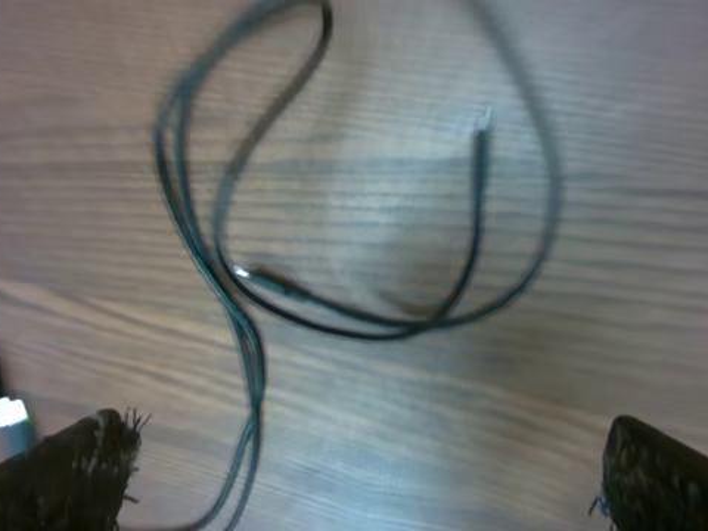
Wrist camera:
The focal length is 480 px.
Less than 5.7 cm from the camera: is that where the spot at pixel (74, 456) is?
no
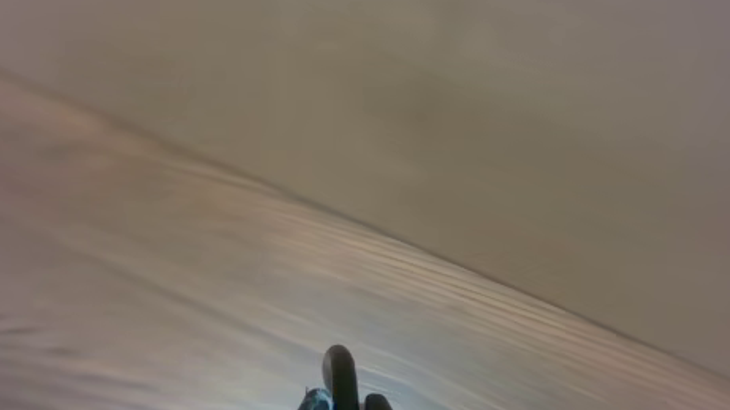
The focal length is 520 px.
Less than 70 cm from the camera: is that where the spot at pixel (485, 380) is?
yes
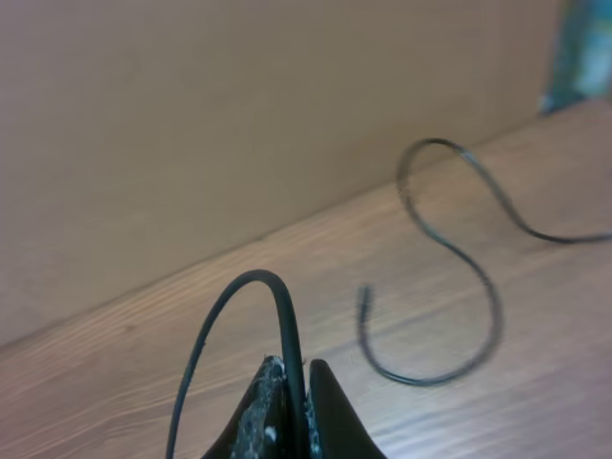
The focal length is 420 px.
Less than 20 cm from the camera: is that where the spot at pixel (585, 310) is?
no
